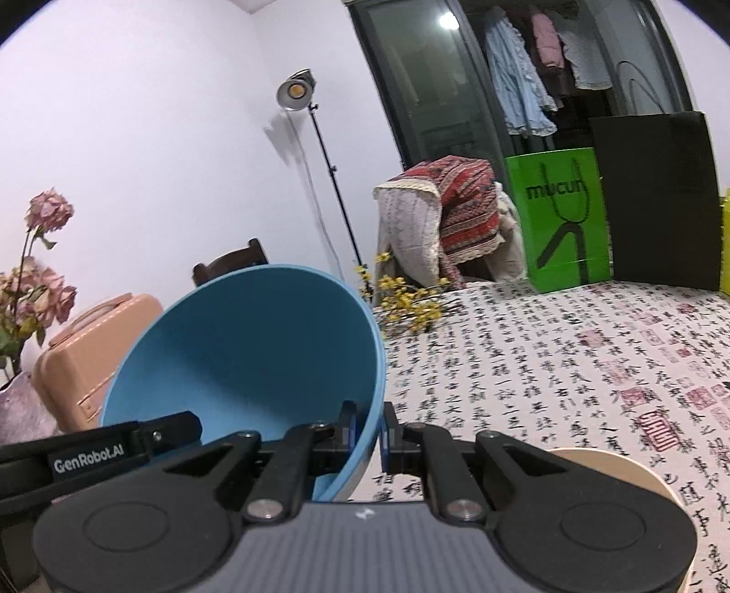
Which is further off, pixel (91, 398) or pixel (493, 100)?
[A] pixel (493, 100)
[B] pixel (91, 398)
A
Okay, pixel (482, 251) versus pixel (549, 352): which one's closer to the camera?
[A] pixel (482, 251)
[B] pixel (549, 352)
B
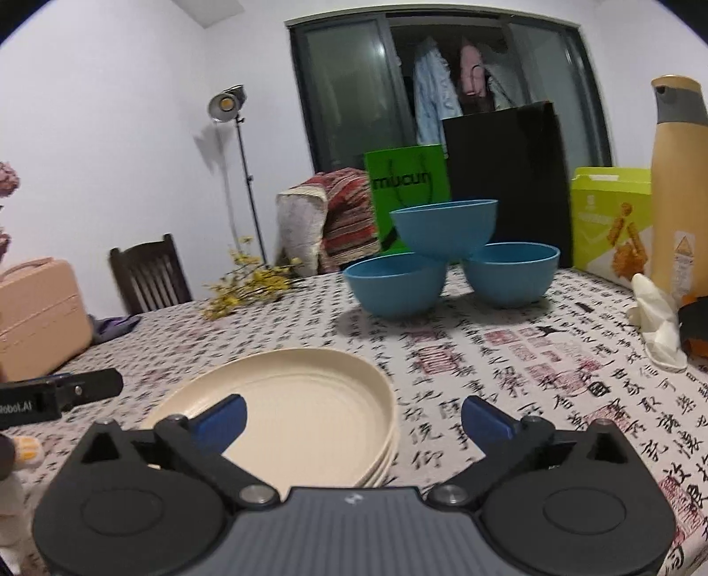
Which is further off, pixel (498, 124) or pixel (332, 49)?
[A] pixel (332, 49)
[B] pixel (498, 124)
A
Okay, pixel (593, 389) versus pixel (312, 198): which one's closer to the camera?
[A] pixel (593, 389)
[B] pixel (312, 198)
A
